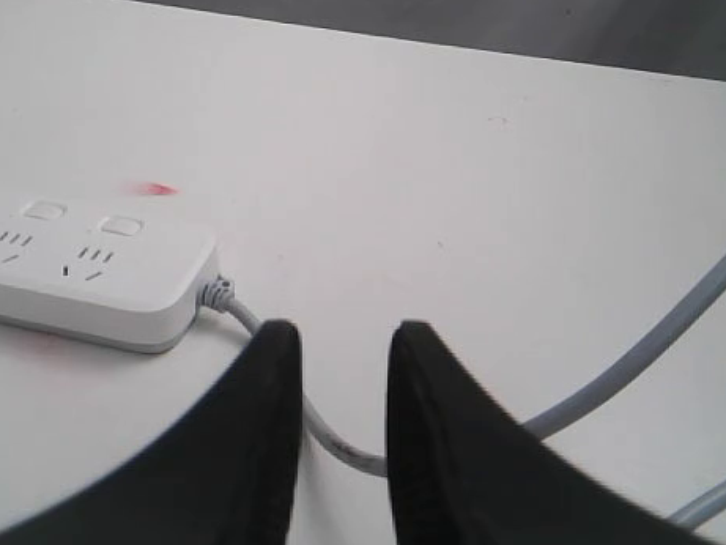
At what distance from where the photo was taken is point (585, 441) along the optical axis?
1.144 feet

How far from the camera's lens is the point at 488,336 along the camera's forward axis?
39.2cm

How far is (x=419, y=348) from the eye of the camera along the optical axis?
0.353ft

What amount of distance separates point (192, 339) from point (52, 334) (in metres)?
0.064

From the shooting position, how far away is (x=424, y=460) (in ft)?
0.291

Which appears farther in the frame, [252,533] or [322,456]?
[322,456]

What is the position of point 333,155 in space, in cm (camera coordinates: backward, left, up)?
(-51.3, 2.0, 7.8)

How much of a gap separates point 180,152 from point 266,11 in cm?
81.1

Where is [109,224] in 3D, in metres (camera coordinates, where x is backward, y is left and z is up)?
(-0.379, 0.125, 0.024)

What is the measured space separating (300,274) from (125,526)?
35.2 centimetres

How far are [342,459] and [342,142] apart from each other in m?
0.260

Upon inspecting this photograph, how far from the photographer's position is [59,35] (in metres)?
0.625

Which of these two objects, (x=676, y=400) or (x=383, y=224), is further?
(x=383, y=224)

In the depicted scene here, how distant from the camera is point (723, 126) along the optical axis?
0.587m

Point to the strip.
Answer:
(8, 263)

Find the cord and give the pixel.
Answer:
[662,336]

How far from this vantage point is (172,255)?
0.366 meters

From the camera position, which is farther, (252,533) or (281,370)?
(281,370)

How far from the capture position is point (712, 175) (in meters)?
0.530
